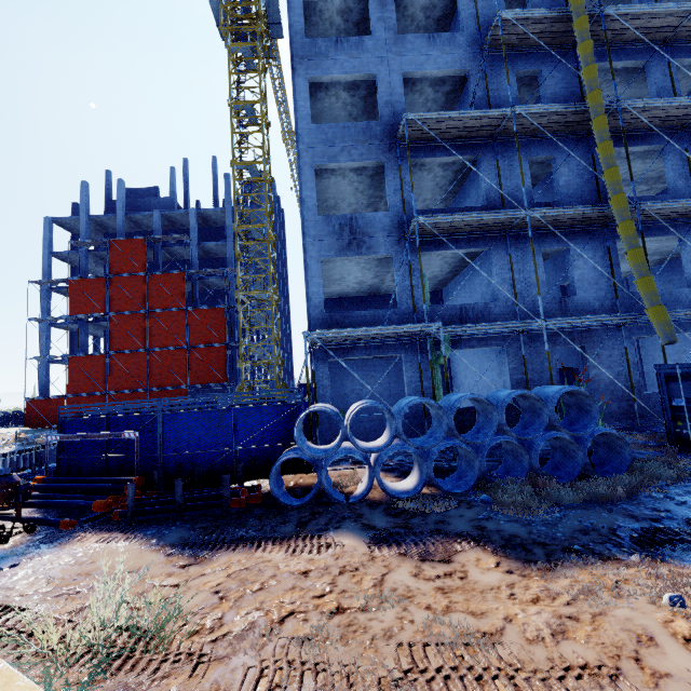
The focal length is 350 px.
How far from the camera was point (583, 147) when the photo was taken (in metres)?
14.5

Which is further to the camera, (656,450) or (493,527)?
(656,450)

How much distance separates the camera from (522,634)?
3.72 m

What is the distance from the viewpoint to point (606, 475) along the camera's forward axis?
8391mm

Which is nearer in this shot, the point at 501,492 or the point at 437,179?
the point at 501,492

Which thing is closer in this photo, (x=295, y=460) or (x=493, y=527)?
(x=493, y=527)

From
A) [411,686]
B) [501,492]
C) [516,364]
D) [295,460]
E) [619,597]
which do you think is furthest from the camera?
[516,364]

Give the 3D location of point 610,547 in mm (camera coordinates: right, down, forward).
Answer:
(4091, 3124, 5332)

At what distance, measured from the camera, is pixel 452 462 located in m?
10.5

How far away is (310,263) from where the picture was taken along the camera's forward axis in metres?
13.6

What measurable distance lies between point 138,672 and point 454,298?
19.2 meters

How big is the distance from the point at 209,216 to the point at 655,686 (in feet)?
149

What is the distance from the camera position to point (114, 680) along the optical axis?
11.8 ft

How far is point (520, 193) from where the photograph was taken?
14.2 metres

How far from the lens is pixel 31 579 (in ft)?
18.2

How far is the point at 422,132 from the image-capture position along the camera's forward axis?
44.6ft

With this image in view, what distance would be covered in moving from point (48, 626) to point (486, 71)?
2082 cm

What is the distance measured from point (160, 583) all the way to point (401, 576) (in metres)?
3.76

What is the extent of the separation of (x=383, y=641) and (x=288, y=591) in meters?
1.57

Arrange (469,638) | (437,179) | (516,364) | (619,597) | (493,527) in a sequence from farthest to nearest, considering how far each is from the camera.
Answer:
(437,179)
(516,364)
(493,527)
(619,597)
(469,638)

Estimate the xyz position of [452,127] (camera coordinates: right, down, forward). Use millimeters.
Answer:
(4205, -8516, 13523)

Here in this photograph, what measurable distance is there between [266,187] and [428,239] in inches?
665

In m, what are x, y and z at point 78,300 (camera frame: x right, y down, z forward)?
(-27.36, -4.59, 35.38)
